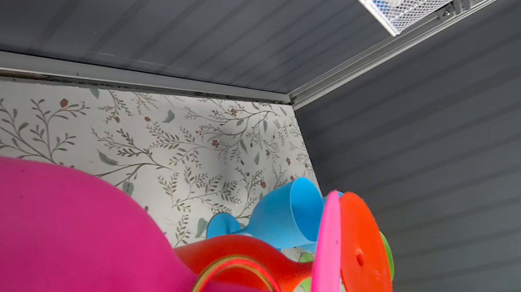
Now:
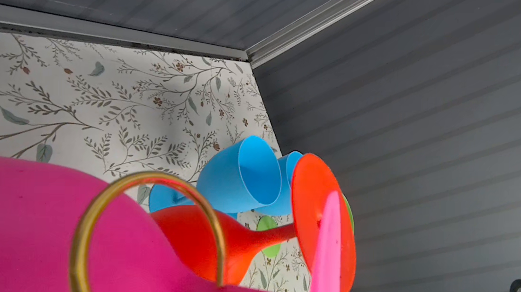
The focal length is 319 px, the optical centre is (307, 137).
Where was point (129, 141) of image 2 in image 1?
[192, 179]
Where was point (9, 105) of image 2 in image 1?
[104, 149]
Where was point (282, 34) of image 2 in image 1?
[323, 79]
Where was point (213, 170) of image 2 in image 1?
[264, 208]
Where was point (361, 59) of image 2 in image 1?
[398, 102]
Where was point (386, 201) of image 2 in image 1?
[425, 243]
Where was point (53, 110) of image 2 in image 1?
[135, 152]
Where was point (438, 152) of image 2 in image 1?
[478, 194]
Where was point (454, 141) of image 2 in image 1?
[495, 184]
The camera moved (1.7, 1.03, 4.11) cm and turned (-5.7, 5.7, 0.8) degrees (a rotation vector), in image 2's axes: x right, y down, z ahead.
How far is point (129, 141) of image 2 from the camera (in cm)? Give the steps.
Match in image 1: (192, 179)
Lens distortion: small
With the camera's turn undone = (192, 179) rotated by (5.7, -5.7, -0.8) degrees = (156, 150)
Shift in x = 156 - 129 = 27 px
Pixels from centre = 156 - 307 = -151 px
Depth = (focal length * move right - pixels from centre * move ahead) / shift = (319 * 1.7 - (-151) * 4.11) / 27 = (542.3 - (-620.61)) / 27 = 1162.91 / 27 = 43.1 cm
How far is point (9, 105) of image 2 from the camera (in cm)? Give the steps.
Match in image 1: (104, 149)
Lens distortion: small
With the camera's turn undone = (104, 149) rotated by (5.7, -5.7, -0.8) degrees = (56, 120)
Shift in x = 56 - 9 = 47 px
Pixels from centre = 56 - 307 = -251 px
Depth = (focal length * move right - pixels from centre * move ahead) / shift = (319 * 1.7 - (-251) * 4.11) / 47 = (542.3 - (-1031.61)) / 47 = 1573.91 / 47 = 33.5 cm
